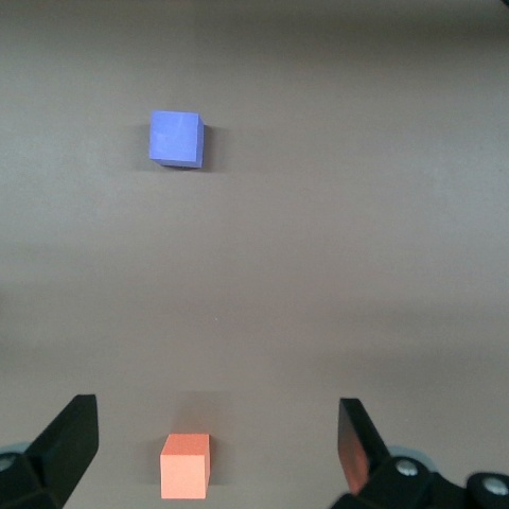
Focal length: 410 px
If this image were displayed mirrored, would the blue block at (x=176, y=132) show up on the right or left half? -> right
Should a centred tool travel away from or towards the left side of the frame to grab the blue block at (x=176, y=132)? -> towards
